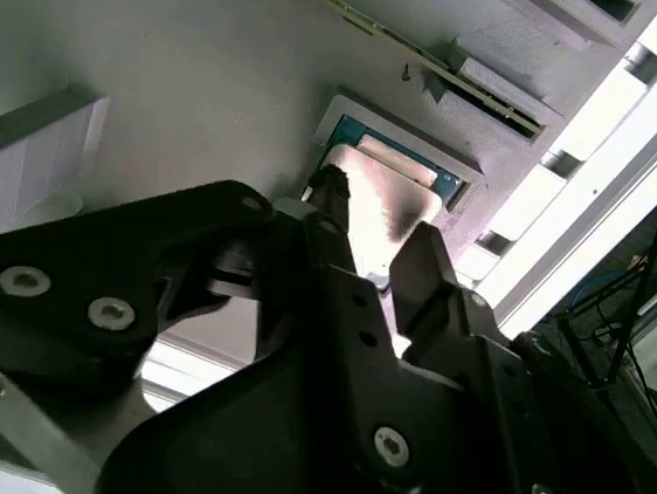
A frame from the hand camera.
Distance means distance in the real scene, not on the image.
How long would a straight line from the spot at <587, 23> to the spot at <120, 485> be? 140 mm
does the camera sit more than 40 mm from the spot at <120, 485>
Yes or no? yes
How far away does the spot at <426, 239> sit from the point where this was shot? 145 mm
What is the direct line distance between the spot at <220, 187> and the spot at <131, 180>? 78 mm
Would you say the spot at <88, 233> lies more than 100 mm from where the camera is? Yes or no? no
Please estimate how far the spot at <426, 239> lies from the spot at <88, 233>. 96 mm
Compute the depth of the spot at <131, 180> in camera coordinates. 176 mm
